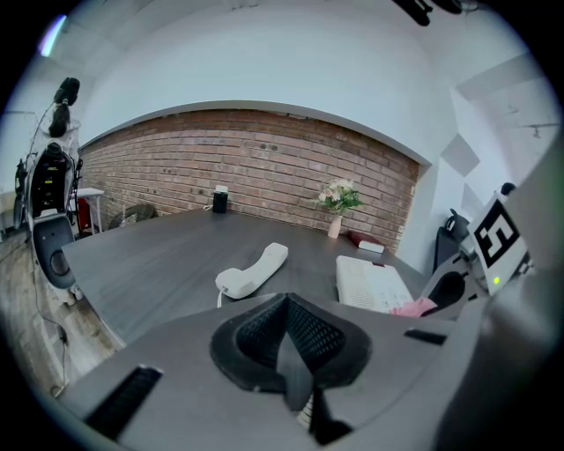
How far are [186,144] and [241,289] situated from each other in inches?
44.10

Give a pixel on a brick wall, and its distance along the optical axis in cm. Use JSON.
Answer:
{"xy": [265, 168], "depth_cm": 78.0}

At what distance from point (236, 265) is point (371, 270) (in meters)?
0.30

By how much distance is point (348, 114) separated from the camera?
1.818ft

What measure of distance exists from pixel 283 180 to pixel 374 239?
0.67 metres

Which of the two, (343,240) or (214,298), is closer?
(214,298)

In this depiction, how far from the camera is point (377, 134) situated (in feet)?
1.95

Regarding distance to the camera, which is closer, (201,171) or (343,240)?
(343,240)

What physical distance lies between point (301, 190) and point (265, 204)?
243mm

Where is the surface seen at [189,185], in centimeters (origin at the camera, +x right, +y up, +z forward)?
(-68.1, 29.7, 82.1)

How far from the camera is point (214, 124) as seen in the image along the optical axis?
719mm

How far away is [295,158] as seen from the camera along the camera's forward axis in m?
0.76

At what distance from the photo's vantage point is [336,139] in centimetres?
71.4

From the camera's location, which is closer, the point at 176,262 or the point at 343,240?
the point at 176,262

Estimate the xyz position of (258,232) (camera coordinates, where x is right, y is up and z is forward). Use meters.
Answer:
(-0.107, -0.028, 0.550)

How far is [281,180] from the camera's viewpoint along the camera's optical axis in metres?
0.79

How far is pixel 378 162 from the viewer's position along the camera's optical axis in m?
0.73

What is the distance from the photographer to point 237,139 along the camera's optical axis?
29.25 inches
